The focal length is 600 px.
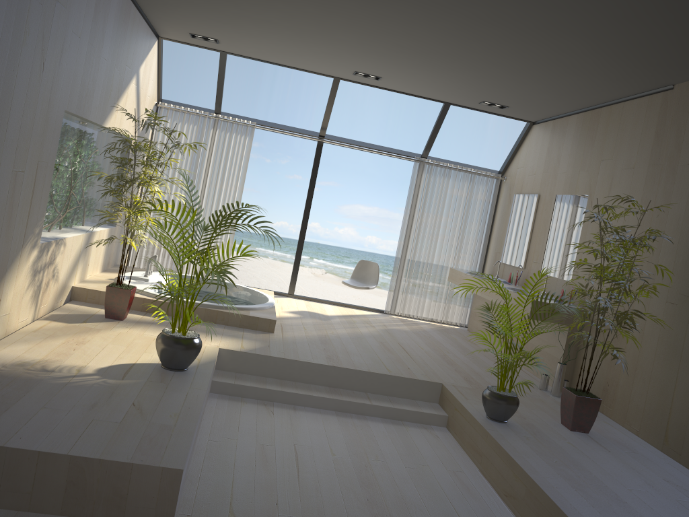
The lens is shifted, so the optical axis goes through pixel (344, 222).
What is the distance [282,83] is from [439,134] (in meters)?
4.92

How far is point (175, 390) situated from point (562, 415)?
278 cm

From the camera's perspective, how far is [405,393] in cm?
485

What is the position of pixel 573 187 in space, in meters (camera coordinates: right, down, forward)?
(2.35, -0.36, 6.10)

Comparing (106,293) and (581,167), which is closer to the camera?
(106,293)

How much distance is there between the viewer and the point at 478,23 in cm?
431

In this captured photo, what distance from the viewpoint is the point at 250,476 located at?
10.5 feet

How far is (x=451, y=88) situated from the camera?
6.44 m

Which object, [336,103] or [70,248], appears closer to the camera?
[70,248]

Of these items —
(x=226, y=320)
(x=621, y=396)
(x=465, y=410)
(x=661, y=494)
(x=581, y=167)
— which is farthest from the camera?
(x=581, y=167)

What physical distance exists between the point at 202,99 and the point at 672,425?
49.5 ft

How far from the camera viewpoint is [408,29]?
475 centimetres

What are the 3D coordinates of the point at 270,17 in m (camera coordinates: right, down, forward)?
(-0.64, -1.78, 5.15)

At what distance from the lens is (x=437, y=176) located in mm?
7754

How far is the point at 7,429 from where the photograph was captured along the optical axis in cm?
264

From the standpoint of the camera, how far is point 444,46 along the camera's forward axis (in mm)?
5019

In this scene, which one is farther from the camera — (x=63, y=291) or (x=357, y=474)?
(x=63, y=291)

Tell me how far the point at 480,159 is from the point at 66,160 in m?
14.6

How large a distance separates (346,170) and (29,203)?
14317 mm

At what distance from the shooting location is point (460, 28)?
450 cm

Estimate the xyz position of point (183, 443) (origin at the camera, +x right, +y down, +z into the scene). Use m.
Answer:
(-0.77, 1.05, 2.84)

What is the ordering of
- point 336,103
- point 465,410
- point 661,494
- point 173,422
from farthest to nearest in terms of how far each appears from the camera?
point 336,103 > point 465,410 > point 661,494 > point 173,422

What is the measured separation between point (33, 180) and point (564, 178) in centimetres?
501
